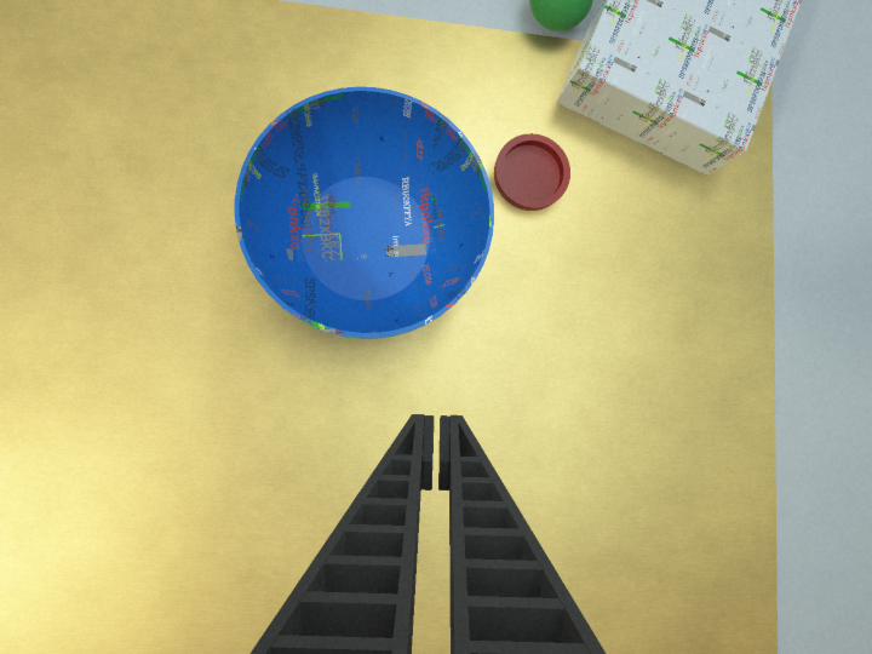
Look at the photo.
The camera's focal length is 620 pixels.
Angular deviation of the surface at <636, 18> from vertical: 90°
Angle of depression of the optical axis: 80°
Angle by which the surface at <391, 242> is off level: 0°
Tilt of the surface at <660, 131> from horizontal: 90°
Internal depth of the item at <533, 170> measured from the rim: 0.7 cm
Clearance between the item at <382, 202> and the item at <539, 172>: 3.7 cm
